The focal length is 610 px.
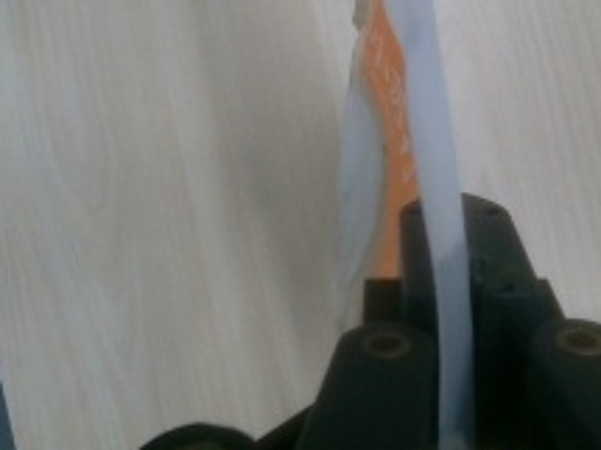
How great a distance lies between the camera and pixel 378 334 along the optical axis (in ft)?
0.250

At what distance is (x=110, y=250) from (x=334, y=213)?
113 millimetres

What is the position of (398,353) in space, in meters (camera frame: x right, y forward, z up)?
(0.012, 0.072, -0.015)

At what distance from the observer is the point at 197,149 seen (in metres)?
0.317

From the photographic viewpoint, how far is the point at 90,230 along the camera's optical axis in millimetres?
322

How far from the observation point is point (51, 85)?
1.055 feet

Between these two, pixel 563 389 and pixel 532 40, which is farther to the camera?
pixel 532 40

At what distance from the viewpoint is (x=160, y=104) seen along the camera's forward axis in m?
0.318

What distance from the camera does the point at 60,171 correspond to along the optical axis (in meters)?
0.322

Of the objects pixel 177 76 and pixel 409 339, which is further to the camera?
pixel 177 76

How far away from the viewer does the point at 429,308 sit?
0.082 meters

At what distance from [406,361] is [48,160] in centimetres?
29.1

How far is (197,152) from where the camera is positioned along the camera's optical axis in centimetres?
31.7

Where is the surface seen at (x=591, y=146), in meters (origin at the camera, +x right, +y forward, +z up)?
(0.154, 0.302, 0.041)

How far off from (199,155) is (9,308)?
0.394 feet

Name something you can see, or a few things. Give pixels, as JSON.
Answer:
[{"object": "pouch", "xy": [395, 76]}]
